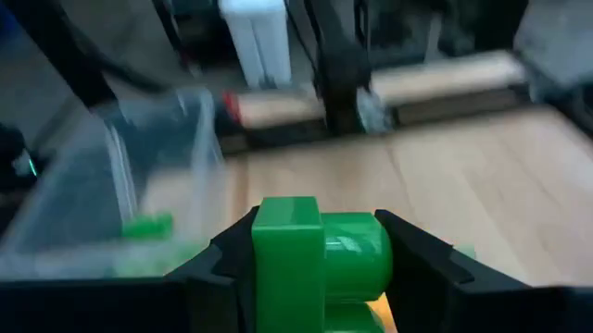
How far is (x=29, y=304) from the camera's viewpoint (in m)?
0.035

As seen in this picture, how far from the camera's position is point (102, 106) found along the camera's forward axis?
44.0cm

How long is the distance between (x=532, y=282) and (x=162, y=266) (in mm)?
399

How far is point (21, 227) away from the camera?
304 millimetres

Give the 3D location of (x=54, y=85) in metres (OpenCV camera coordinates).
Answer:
(-2.182, -0.739, 2.658)

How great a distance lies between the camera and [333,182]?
47.6cm

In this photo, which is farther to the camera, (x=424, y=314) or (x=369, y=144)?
(x=369, y=144)

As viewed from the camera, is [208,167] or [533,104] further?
[533,104]

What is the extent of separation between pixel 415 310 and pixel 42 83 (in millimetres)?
3623

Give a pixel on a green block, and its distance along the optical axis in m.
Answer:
(315, 254), 0.073 m

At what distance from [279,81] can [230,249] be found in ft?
7.715

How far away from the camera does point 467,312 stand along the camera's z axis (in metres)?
0.055

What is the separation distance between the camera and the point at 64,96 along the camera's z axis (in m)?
2.486

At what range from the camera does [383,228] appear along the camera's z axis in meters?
0.089

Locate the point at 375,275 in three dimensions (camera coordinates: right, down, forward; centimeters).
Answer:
(2.1, 2.9, 8.0)

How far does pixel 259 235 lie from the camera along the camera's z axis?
7.6 centimetres

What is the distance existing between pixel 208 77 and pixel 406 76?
2077 mm

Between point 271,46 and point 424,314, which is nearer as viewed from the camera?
point 424,314
